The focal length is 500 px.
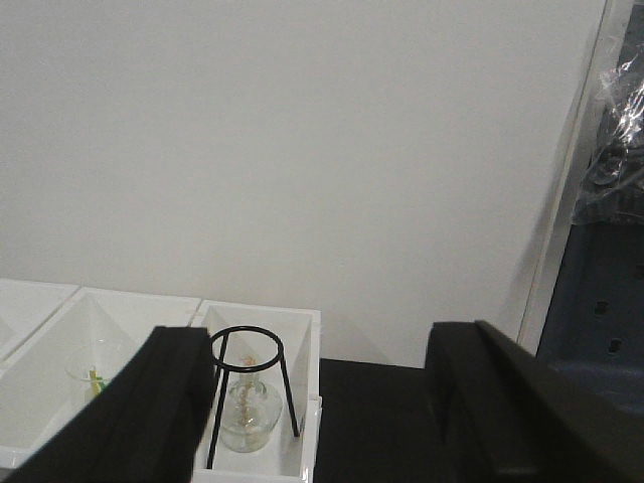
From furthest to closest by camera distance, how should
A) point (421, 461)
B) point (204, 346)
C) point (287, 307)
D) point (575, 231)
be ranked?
1. point (287, 307)
2. point (575, 231)
3. point (421, 461)
4. point (204, 346)

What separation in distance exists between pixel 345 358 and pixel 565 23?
20.95 inches

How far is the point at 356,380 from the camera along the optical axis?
716 millimetres

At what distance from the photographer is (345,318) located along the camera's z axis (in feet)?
2.414

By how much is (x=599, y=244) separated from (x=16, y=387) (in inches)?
27.36

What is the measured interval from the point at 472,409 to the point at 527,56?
61.4cm

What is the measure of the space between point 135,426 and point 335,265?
629 millimetres

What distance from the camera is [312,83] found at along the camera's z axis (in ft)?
2.047

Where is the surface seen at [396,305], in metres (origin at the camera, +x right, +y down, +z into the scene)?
(0.106, 0.114, 0.726)

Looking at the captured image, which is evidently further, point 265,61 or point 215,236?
point 215,236

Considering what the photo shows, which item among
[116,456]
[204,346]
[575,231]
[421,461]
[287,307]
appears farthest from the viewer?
[287,307]

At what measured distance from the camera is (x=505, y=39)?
60.2cm

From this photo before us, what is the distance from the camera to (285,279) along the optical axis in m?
0.717

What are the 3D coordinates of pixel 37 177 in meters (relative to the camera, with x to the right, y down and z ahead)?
(-0.383, -0.067, 0.674)

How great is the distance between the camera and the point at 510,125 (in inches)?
25.05

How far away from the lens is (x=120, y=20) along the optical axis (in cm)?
60.5

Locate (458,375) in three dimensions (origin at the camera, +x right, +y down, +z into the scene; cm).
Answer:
(2.5, 2.8, 9.4)

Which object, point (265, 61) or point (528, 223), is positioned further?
point (528, 223)

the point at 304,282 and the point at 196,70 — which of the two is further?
the point at 304,282

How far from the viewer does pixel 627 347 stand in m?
0.704

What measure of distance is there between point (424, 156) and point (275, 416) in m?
0.368

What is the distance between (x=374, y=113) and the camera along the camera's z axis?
635 millimetres

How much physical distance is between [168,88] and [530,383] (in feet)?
2.055
